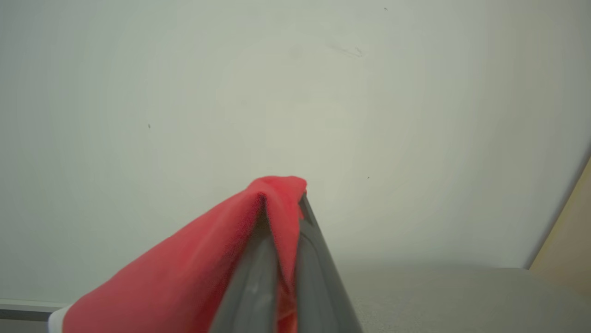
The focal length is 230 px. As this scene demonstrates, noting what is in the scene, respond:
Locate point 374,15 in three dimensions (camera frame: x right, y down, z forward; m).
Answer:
(0.167, -0.364, 0.464)

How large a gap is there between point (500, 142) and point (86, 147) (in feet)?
3.547

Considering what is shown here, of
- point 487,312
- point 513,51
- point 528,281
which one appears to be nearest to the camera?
point 487,312

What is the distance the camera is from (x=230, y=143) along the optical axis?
52.0cm

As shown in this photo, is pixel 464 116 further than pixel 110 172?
Yes

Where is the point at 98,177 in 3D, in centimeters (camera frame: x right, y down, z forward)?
(-45.7, -1.6, 49.5)

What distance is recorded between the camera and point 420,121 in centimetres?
57.0

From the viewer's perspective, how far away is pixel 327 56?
48.4 cm

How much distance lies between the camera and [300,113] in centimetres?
52.0

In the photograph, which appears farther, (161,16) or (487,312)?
(487,312)

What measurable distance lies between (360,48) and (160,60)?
1.392 feet

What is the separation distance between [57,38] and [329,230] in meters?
0.743

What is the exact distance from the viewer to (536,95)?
23.27 inches

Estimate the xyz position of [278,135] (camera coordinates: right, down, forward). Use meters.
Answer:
(-0.043, -0.118, 0.530)

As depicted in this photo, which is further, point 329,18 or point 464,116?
point 464,116

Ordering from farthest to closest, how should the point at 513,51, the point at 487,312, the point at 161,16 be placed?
the point at 513,51 → the point at 487,312 → the point at 161,16

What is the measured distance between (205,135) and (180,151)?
0.228 ft

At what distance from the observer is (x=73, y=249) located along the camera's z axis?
537 millimetres

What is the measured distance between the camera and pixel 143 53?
43.0 cm

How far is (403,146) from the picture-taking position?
58.8 centimetres

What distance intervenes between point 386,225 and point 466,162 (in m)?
0.297

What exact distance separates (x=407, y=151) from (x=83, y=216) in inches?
32.94

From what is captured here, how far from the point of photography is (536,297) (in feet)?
1.845
